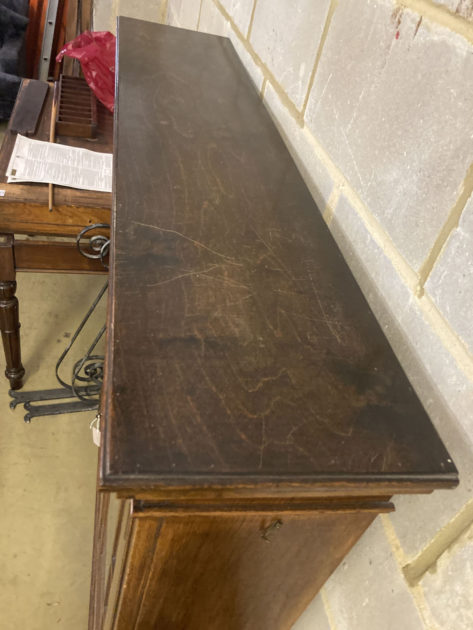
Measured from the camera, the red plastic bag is 190 centimeters away.
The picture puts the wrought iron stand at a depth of 199 centimeters.
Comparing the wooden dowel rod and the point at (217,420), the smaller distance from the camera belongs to the point at (217,420).
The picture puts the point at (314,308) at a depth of 93 centimeters.
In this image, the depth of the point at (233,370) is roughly 83 centimeters.
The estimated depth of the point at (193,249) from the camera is 96 centimeters.
